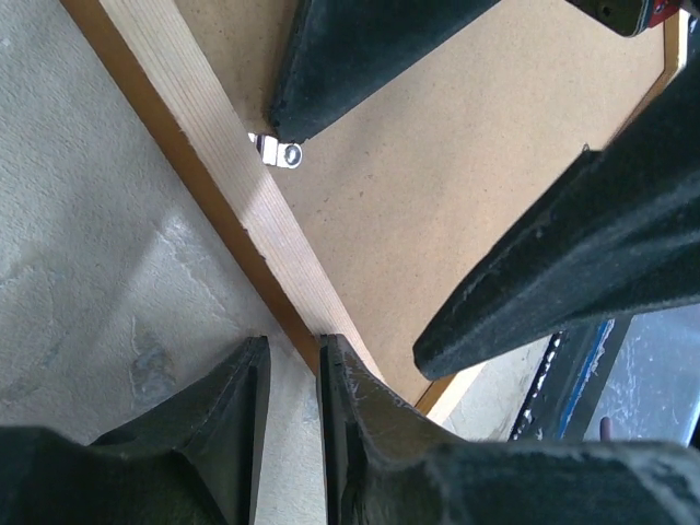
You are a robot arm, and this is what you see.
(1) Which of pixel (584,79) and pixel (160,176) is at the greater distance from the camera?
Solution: pixel (584,79)
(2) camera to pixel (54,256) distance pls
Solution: 4.2 inches
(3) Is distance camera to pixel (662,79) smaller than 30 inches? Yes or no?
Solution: yes
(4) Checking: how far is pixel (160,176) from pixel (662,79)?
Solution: 13.5 inches
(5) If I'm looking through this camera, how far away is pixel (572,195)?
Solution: 2.6 inches
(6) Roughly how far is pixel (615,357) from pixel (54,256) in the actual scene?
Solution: 16.4 inches
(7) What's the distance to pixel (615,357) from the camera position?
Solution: 15.7 inches
